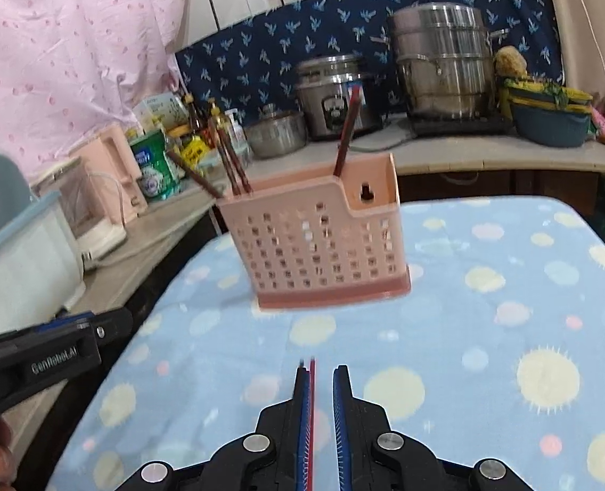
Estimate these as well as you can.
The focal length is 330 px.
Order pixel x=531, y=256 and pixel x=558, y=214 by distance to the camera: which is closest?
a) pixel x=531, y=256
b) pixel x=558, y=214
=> a
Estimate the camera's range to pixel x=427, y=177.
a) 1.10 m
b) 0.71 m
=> b
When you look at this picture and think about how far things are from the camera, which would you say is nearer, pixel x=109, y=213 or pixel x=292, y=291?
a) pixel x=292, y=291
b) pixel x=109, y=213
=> a
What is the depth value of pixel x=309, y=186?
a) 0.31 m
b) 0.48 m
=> a
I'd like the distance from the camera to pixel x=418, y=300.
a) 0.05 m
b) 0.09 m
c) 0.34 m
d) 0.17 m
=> c
